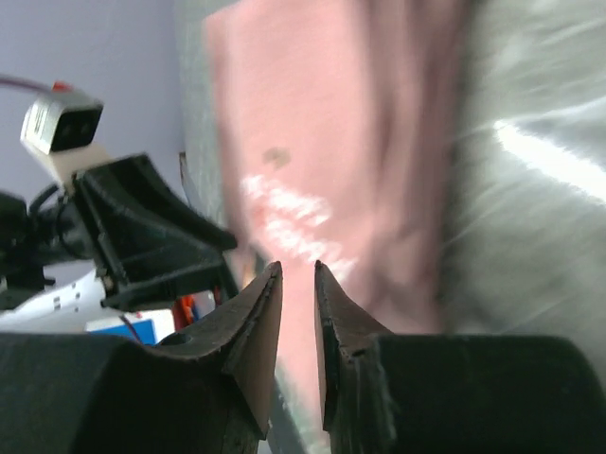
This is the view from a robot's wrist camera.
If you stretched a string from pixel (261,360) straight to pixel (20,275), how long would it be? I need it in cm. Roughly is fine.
Straight line: 36cm.
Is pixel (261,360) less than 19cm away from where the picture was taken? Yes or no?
yes
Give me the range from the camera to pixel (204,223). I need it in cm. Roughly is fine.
Its depth is about 32cm.
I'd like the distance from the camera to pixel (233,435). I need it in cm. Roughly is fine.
About 7cm.
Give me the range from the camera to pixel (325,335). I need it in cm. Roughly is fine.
8cm, roughly.
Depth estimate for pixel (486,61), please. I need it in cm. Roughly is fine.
Somewhere near 11cm.
